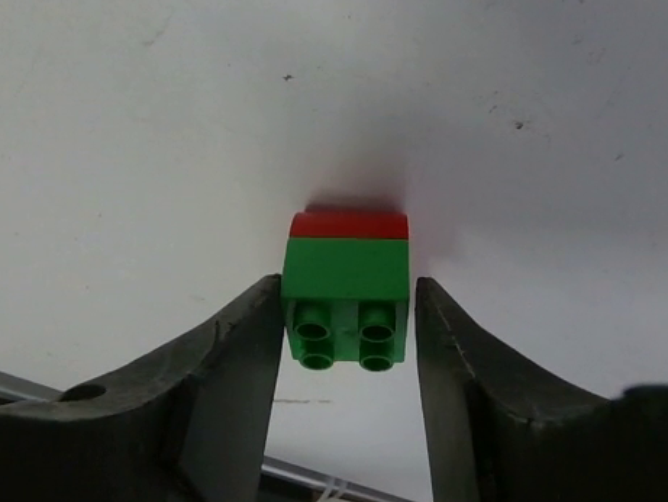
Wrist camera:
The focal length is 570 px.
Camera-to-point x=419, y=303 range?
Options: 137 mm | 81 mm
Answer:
137 mm
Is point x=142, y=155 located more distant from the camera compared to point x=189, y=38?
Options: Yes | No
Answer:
Yes
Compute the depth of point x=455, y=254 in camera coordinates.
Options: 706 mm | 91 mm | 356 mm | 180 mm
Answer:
180 mm
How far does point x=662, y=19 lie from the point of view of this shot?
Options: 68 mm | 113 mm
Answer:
113 mm
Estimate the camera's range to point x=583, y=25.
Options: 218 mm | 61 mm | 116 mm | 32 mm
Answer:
116 mm
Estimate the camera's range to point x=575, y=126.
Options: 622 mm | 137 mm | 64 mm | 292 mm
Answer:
137 mm
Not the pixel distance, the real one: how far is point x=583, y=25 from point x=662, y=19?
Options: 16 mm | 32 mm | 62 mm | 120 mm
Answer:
16 mm
